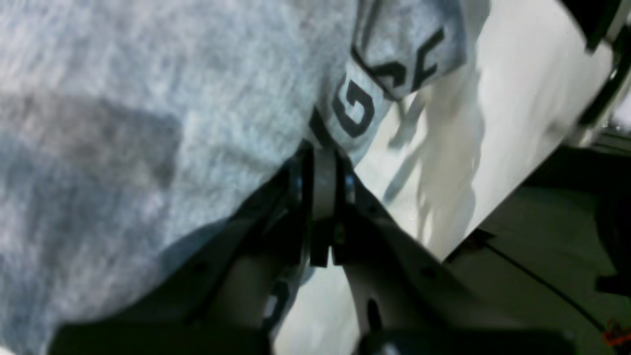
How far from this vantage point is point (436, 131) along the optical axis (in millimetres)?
165

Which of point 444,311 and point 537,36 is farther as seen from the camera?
point 537,36

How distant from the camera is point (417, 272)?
6.1 cm

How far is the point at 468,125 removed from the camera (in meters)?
0.183

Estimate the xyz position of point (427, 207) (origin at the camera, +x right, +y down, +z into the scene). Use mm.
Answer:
(74, 19, 186)

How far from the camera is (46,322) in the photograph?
8.0 centimetres

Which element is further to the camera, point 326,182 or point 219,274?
point 326,182

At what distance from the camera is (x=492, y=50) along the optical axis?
17.1 centimetres

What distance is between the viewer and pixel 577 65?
0.853ft

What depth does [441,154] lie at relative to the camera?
0.578 ft

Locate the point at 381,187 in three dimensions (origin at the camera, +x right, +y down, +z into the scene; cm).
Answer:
(3.4, 0.4, 15.2)

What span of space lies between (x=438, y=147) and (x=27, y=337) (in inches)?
7.90

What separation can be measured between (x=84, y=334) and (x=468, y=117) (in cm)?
20.5

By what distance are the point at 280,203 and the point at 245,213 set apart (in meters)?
0.012

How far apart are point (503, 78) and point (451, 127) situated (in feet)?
0.205

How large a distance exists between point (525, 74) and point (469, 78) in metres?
0.078

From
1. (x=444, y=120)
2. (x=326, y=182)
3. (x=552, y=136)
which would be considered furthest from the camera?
(x=552, y=136)

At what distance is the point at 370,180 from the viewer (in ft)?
0.477

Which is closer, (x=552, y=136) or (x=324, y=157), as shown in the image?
(x=324, y=157)

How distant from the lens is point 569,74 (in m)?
0.255

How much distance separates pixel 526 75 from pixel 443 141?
0.105m

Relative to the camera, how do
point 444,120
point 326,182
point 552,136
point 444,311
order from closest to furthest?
1. point 444,311
2. point 326,182
3. point 444,120
4. point 552,136

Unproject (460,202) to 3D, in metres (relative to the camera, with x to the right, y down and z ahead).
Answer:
(0.110, 0.017, 0.211)
